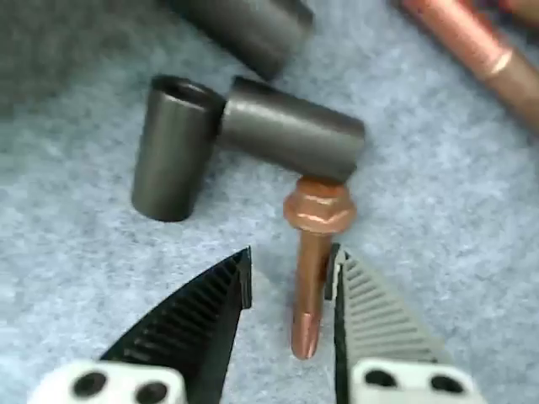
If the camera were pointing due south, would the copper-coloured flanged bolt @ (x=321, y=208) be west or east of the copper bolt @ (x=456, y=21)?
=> east
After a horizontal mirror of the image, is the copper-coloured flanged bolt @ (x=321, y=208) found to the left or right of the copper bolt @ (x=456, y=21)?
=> right
